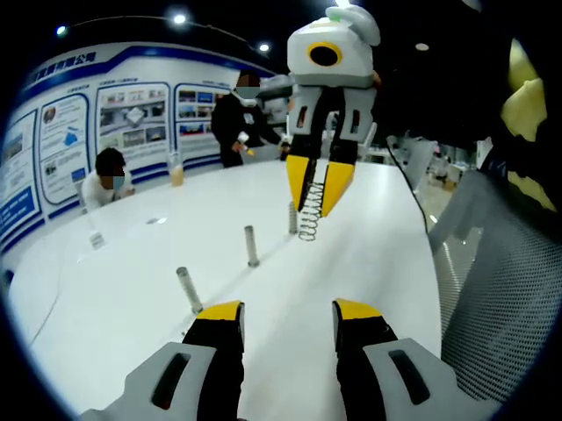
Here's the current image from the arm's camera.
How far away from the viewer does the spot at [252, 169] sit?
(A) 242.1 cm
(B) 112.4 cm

B

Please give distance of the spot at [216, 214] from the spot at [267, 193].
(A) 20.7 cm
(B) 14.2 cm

A

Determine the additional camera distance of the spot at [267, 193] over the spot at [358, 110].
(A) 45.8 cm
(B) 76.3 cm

A

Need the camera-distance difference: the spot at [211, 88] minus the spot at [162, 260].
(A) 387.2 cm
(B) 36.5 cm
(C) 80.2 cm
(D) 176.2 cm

D

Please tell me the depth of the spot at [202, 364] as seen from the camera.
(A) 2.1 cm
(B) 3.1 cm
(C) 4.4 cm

C

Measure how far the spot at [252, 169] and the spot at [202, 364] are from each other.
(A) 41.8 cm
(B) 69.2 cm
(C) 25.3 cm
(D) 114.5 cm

D

